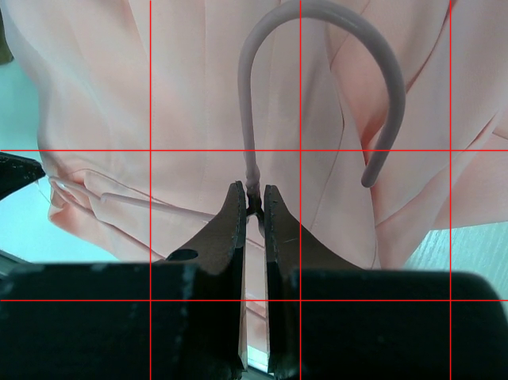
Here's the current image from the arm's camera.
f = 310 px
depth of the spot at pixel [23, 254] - 35.7 centimeters
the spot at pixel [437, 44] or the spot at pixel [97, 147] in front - The spot at pixel [437, 44]
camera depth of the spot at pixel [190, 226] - 26.0 centimeters
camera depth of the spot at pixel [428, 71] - 18.1 centimeters
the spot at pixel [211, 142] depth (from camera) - 25.1 centimeters
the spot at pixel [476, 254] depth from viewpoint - 21.7 centimeters
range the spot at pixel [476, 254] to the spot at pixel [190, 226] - 21.4 centimeters
